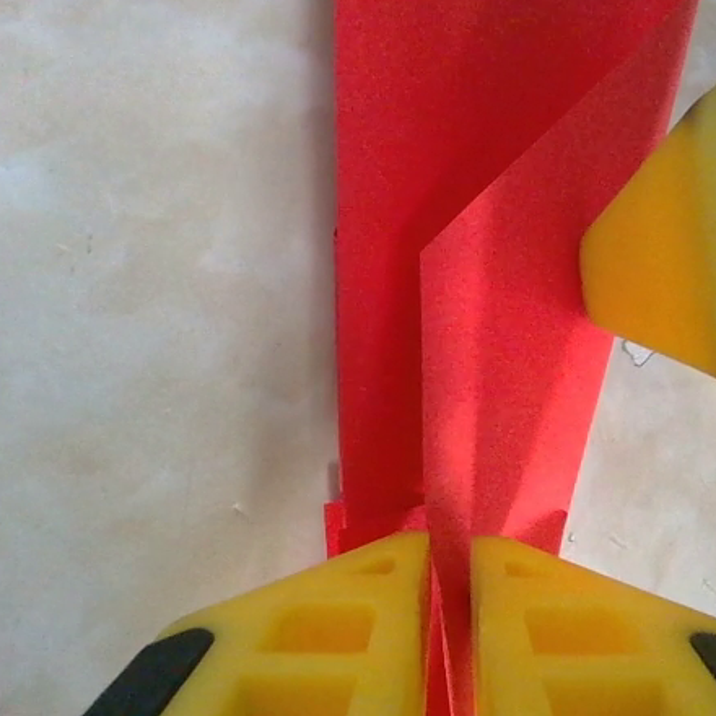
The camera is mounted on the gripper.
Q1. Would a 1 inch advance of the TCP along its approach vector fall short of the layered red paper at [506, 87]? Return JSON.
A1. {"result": true}

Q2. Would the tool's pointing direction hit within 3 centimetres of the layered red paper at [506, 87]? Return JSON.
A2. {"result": false}

